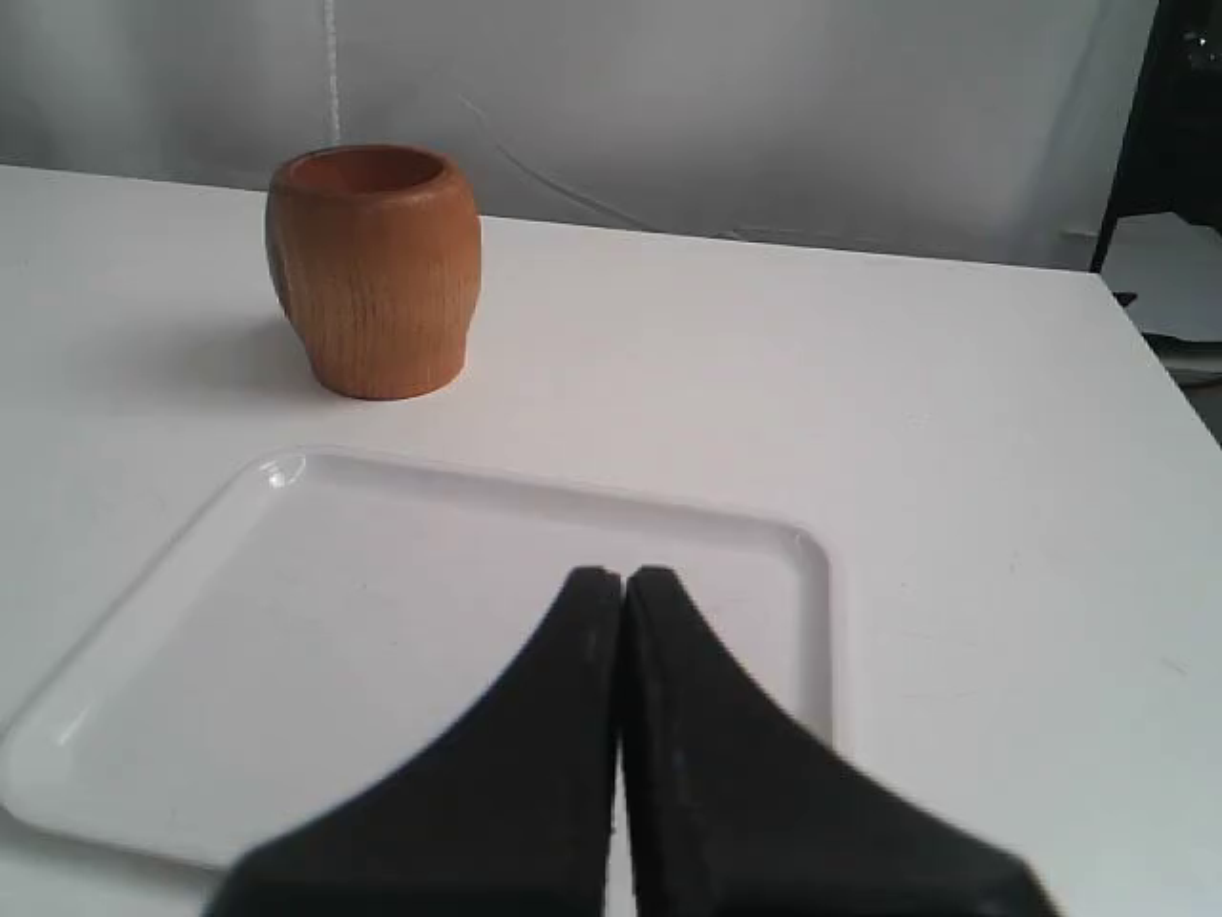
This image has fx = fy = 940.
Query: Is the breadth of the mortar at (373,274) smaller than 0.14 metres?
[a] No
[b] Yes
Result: [b] Yes
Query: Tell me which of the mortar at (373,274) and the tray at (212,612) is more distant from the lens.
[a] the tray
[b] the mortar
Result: [b] the mortar
